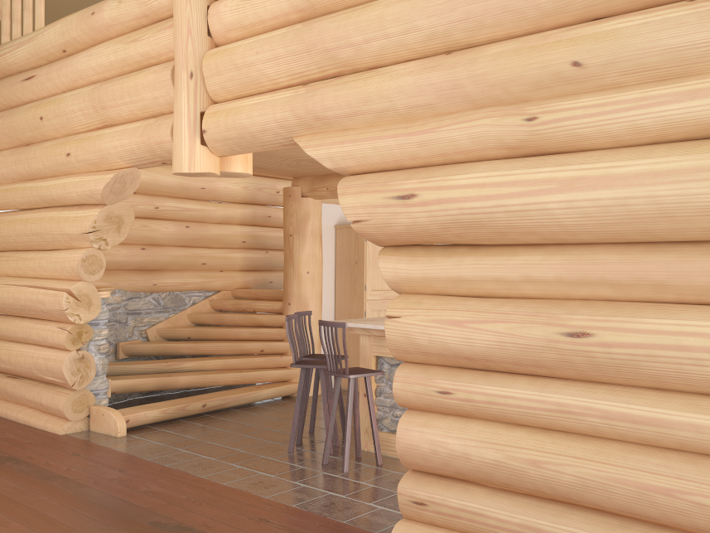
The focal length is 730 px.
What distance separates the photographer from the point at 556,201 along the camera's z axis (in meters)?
4.01

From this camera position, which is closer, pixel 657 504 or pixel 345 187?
pixel 657 504

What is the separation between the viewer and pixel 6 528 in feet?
16.4

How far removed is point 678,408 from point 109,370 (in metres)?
7.06

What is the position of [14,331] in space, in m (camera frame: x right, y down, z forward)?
(-3.96, 0.75, 8.55)

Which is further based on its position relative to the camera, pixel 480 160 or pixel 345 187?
pixel 345 187

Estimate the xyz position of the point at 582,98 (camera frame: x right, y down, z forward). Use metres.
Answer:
(1.25, -0.93, 4.07)

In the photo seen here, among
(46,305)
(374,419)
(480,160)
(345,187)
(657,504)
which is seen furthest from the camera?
(46,305)

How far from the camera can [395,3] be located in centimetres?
486

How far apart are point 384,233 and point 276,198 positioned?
688 cm

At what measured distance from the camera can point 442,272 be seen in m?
4.68

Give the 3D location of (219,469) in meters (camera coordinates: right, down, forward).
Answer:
(-1.20, 1.80, 6.48)

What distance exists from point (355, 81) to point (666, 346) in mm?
2702

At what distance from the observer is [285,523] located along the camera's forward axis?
514 cm

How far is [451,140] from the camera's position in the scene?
4.59m

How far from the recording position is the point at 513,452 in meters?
4.22

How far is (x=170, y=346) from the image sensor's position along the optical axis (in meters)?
9.71

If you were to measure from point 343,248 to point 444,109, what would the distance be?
20.3ft

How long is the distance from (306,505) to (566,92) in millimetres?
3479

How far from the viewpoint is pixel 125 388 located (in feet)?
27.9

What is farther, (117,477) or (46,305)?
(46,305)

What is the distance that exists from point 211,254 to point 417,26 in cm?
656

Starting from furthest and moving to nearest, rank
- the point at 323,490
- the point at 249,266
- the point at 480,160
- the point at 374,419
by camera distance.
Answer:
the point at 249,266 → the point at 374,419 → the point at 323,490 → the point at 480,160
